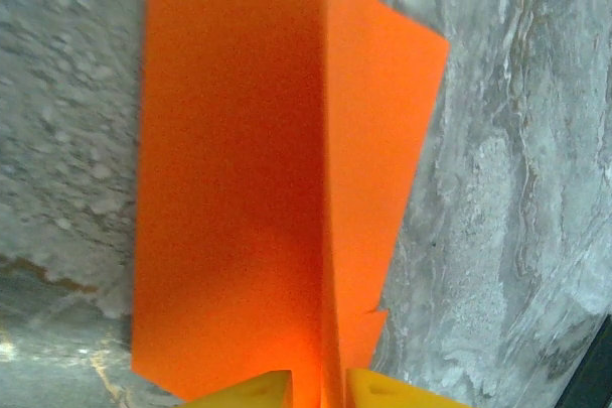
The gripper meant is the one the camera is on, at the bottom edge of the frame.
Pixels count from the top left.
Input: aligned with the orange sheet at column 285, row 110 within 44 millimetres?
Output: no
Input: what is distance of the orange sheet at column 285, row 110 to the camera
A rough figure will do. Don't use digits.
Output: one hundred four millimetres
